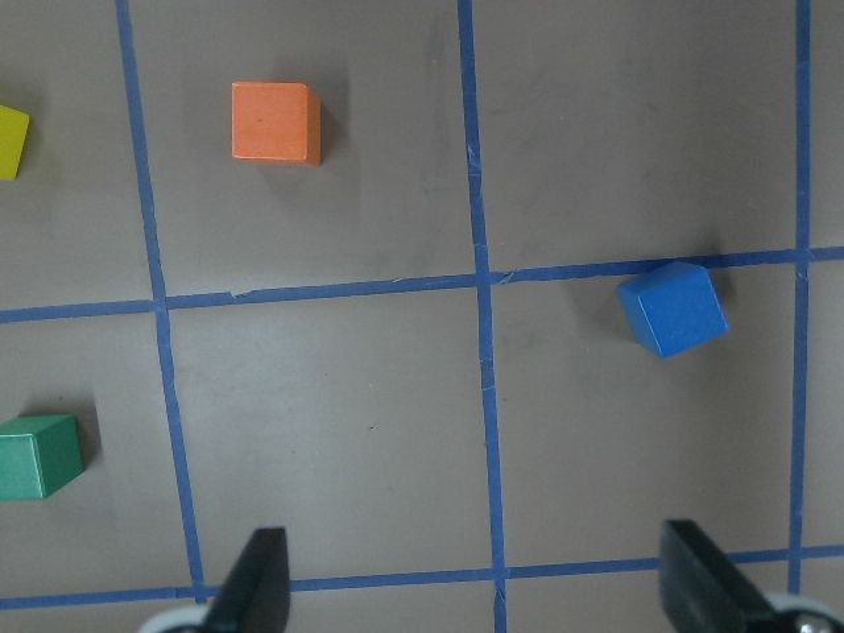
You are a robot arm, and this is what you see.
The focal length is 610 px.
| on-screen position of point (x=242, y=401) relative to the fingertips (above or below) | above |
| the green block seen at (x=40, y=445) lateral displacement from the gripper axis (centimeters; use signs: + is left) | 29 |
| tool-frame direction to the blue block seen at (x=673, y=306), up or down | up |
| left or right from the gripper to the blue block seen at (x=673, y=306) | right |
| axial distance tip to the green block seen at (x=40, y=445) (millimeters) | 274 |
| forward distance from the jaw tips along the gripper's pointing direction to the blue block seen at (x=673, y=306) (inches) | 10 |
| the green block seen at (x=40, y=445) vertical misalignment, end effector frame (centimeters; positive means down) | 6 |
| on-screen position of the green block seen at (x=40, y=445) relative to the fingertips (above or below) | above |
